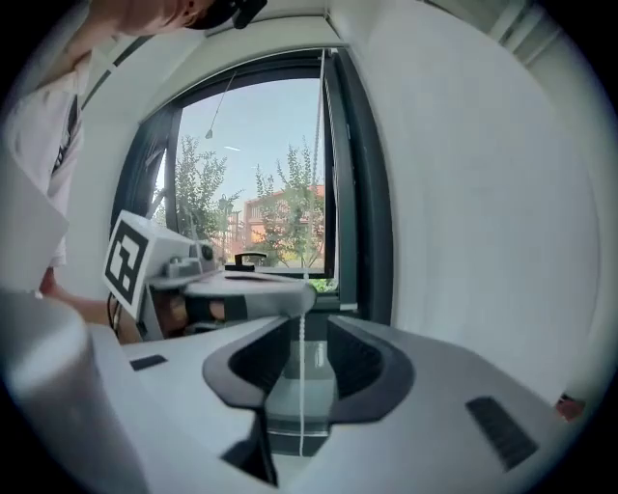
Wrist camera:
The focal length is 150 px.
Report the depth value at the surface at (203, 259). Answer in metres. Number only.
0.136

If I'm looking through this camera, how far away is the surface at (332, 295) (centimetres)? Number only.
27.0

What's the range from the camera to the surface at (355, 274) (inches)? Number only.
9.8

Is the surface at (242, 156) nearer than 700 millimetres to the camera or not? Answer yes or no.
Yes

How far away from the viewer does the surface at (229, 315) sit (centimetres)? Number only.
8.8

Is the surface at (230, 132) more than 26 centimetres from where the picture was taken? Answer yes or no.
Yes

